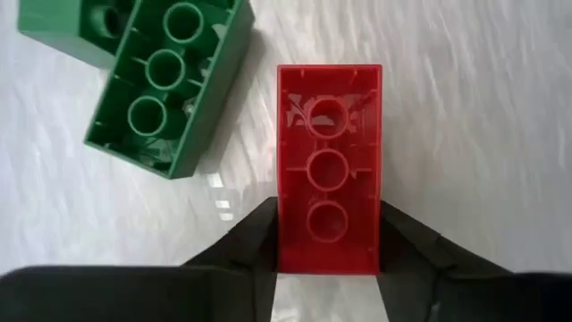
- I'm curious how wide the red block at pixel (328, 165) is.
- 3.1 centimetres
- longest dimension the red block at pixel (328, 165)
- 6.2 centimetres
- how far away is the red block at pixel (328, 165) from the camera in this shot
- 8.9 centimetres
